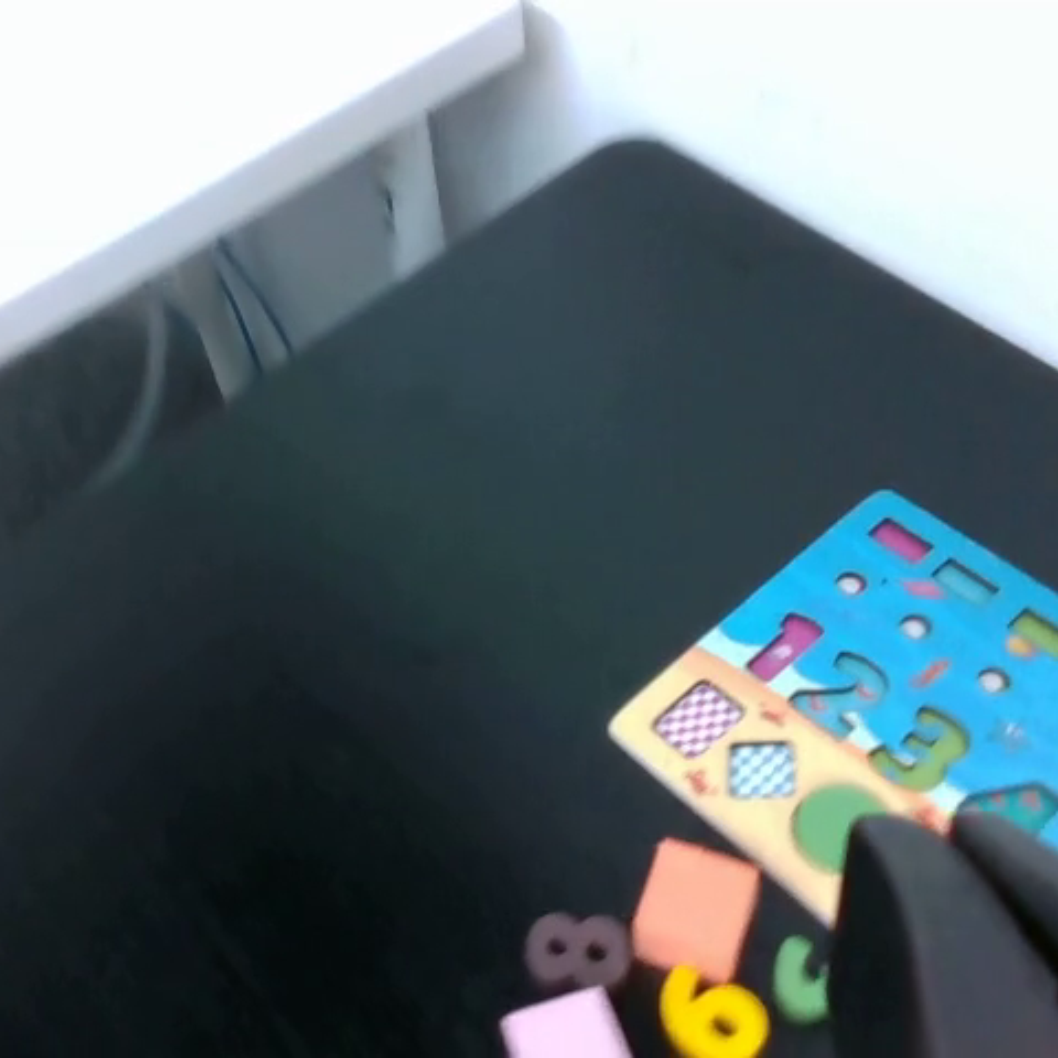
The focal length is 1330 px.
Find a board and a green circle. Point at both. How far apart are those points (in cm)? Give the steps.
Board: at (902, 673), depth: about 55.5 cm
Green circle: at (823, 821), depth: about 52.3 cm
Offset across the image: about 7.0 cm
Depth offset = 55.5 - 52.3 = 3.2 cm
Distance = sqrt(offset across the image^2 + depth offset^2) = sqrt(7.0^2 + 3.2^2) = 7.7 cm
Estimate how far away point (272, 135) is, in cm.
75.9
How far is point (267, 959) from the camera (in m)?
0.522
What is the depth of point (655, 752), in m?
0.550
